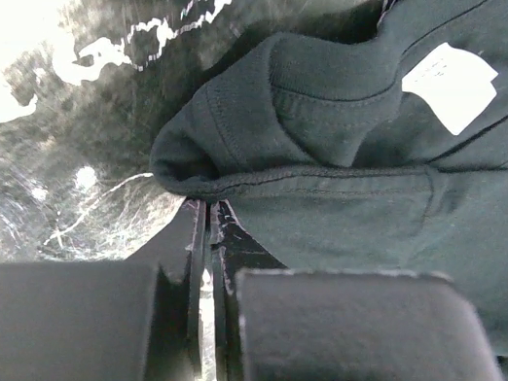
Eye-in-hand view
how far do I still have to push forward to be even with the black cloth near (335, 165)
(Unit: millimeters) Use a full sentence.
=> In the gripper's forward direction, the gap from the tips to the black cloth near (335, 165) measures 14 millimeters.
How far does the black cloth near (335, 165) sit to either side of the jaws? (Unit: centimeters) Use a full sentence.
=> The sideways correction needed to align the end effector with the black cloth near (335, 165) is 5.0 centimeters to the right.
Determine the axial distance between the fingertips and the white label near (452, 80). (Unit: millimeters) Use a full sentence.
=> Depth-wise, along the approach, the white label near (452, 80) lies in front of the fingers by 42 millimeters.
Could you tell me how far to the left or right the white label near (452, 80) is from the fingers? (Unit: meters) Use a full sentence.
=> The left-right offset of the white label near (452, 80) with respect to the end effector is 0.099 meters to the right.
